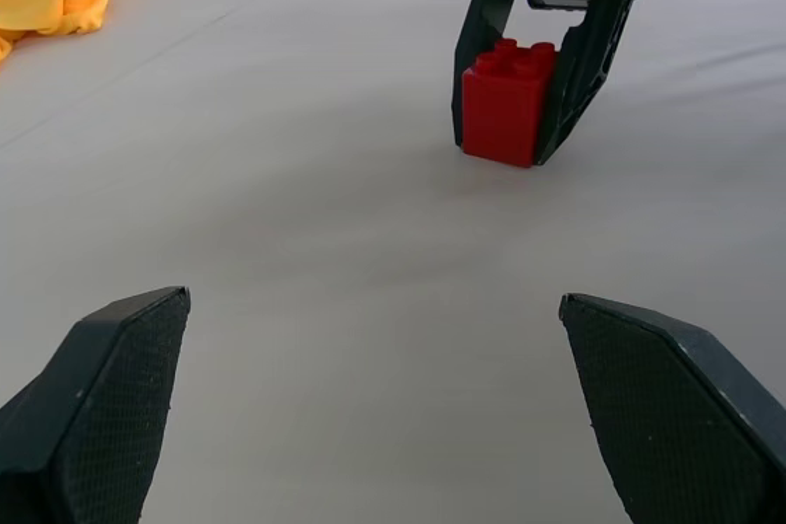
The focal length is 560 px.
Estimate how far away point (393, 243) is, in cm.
21.3
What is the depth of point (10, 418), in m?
0.062
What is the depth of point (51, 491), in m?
0.057
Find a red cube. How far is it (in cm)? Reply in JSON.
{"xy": [507, 101], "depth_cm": 22.3}
